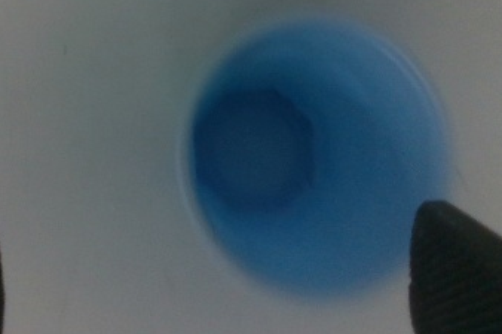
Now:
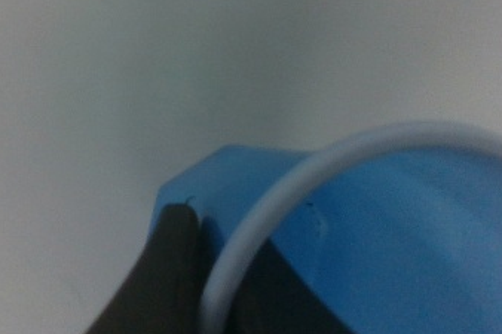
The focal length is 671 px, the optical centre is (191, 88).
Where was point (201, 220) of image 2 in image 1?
on the gripper
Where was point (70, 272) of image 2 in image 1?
[193, 275]
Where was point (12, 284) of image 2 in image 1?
[148, 283]
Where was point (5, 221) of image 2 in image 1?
[141, 233]
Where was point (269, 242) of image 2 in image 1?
on the gripper
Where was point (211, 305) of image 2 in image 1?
on the gripper
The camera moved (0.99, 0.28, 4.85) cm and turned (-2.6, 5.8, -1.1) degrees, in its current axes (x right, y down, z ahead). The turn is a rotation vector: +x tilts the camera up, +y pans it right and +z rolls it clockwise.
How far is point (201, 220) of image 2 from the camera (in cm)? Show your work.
In image 1: it moves with the camera, so can't triangulate
Depth ≈ 11.4 cm
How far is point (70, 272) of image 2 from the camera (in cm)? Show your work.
In image 1: (193, 275)
Lens distortion: small
Without the rotation = (193, 275) rotated by (2.6, -5.8, 1.1) degrees = (122, 243)
Shift in x = 122 − 70 = 52 px
Pixels from centre = 122 − 191 = -69 px
Depth = (focal length × move right − pixels from centre × move ahead) ÷ shift = (671 × 0.99 − (-69) × 4.85) ÷ 52 = (664.29 − (-334.65)) ÷ 52 = 998.94 ÷ 52 = 19.2 cm
